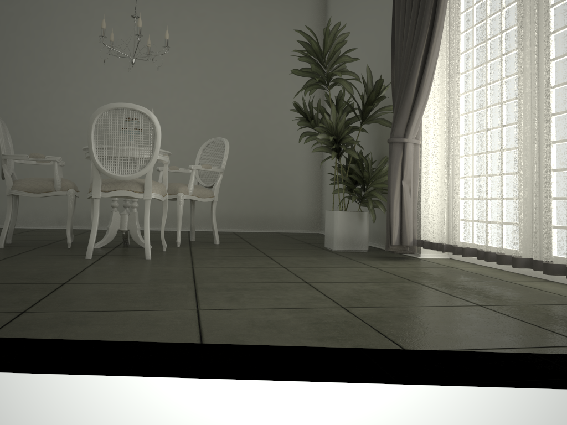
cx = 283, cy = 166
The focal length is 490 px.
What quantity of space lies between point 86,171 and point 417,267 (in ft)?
15.2

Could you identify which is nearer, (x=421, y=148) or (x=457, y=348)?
(x=457, y=348)

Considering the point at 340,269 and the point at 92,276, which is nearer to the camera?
the point at 92,276

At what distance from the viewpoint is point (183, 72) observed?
21.9 ft

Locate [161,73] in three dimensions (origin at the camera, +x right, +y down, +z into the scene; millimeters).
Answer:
(-1653, -1252, 6617)

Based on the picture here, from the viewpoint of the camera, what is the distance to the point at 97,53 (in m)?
6.47

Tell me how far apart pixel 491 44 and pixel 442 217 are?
1253 millimetres

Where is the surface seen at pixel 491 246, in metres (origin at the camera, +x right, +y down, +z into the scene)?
(1.26, 0.48, 2.95)

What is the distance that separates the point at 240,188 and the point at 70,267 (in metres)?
3.91

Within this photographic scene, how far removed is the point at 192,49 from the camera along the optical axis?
6.72m

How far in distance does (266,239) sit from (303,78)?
263cm

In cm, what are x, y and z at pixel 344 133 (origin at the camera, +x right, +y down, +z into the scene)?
(52, -28, 419)

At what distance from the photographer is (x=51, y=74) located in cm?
634

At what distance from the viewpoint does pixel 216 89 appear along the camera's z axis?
6750 millimetres

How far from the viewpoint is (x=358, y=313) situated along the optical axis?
189 centimetres

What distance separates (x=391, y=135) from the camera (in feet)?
12.6

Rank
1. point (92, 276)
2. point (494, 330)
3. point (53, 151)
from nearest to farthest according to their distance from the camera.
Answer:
point (494, 330), point (92, 276), point (53, 151)

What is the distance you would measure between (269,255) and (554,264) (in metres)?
2.04

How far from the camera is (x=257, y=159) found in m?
6.80

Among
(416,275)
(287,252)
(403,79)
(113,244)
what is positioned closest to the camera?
(416,275)

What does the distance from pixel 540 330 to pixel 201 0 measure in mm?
6184

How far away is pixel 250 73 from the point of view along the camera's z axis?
22.5ft

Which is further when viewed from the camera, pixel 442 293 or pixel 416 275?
pixel 416 275
